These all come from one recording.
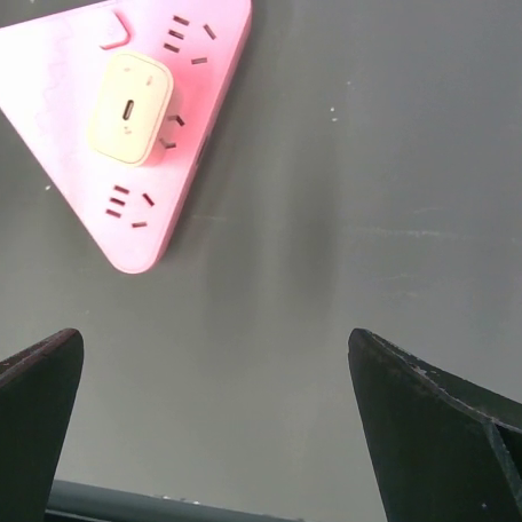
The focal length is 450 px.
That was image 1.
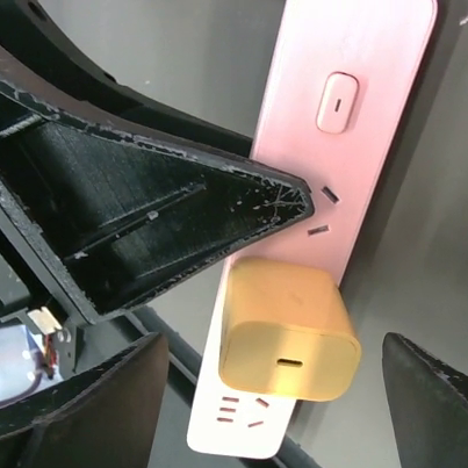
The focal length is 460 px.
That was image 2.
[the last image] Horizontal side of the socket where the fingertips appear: left
